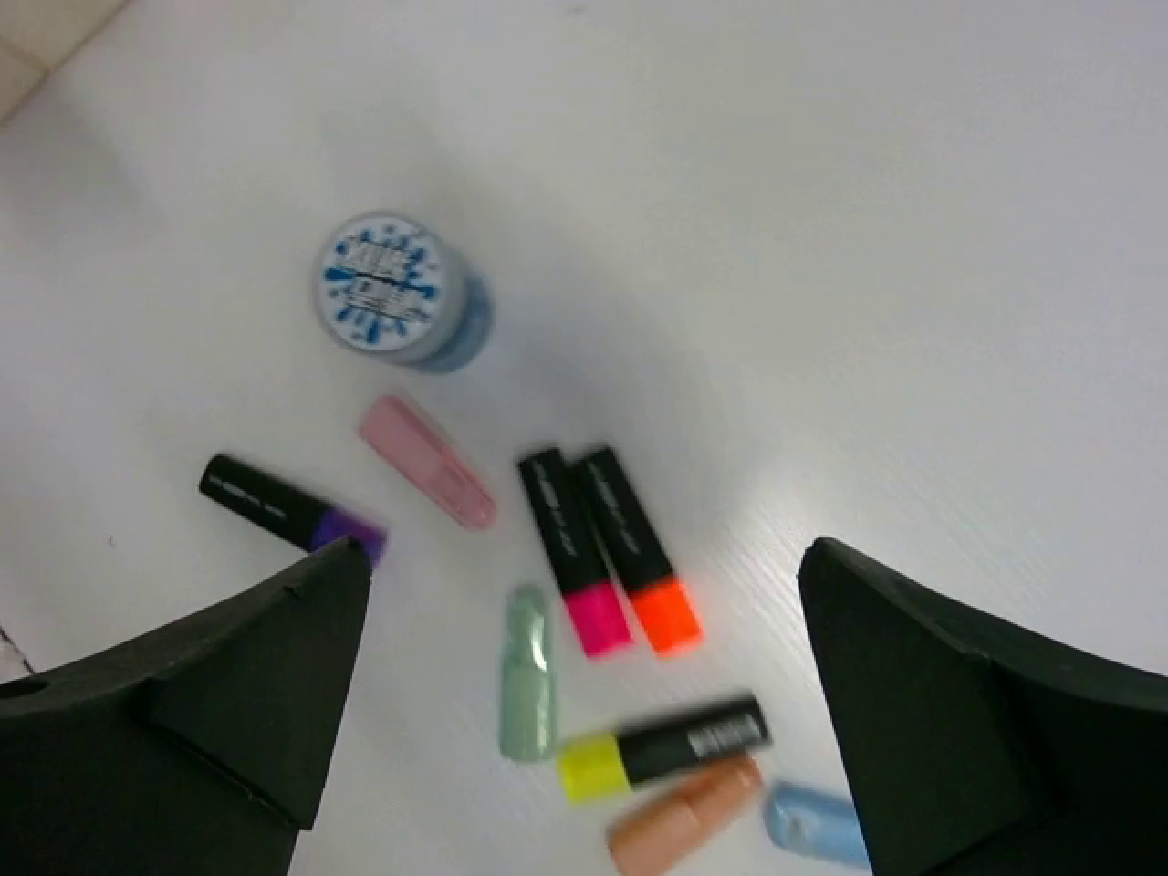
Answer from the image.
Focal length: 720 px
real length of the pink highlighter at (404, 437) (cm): 8
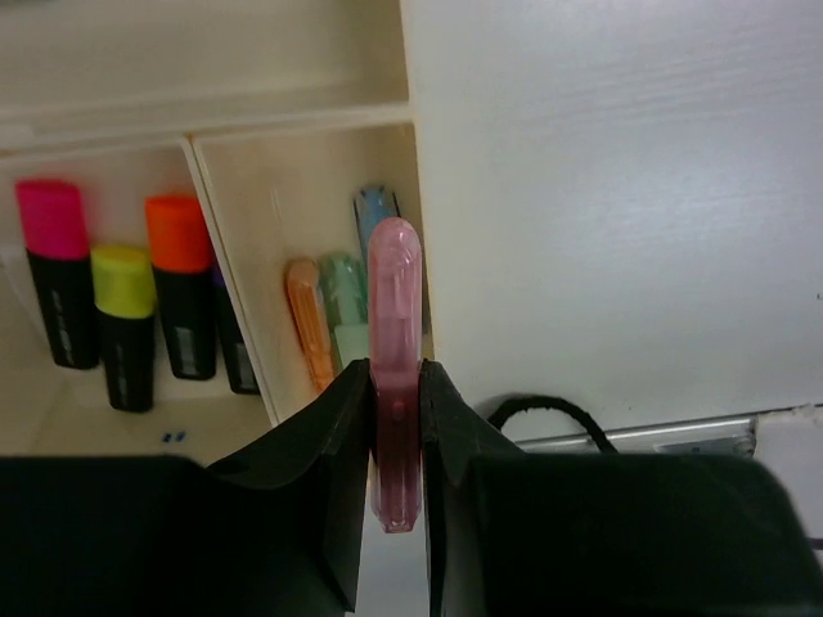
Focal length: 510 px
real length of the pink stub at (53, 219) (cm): 4
